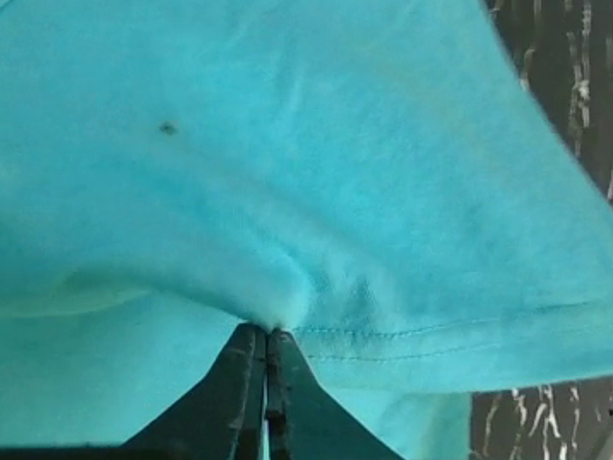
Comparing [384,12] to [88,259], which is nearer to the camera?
[88,259]

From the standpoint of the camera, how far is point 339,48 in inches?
7.68

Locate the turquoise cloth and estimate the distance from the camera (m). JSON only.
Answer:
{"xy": [240, 103], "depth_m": 0.174}

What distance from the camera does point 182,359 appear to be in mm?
171

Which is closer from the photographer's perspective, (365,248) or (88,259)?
(88,259)

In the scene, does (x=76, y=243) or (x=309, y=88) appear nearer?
(x=76, y=243)

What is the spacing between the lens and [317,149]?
0.186m

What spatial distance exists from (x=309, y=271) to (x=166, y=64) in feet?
0.206

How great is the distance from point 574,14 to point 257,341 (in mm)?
297

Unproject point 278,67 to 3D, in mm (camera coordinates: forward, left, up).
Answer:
(183, 8, 44)

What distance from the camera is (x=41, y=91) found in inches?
5.43

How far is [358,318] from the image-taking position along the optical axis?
0.586ft

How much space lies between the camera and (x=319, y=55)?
0.626ft

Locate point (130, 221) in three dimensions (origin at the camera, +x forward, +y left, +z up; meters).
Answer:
(0.149, 0.039, 0.002)

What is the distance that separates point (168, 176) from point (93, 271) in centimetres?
2.8

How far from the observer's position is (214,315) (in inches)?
6.88

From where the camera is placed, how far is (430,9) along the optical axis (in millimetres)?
215

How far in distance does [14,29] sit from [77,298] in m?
0.058

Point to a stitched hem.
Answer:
(411,344)
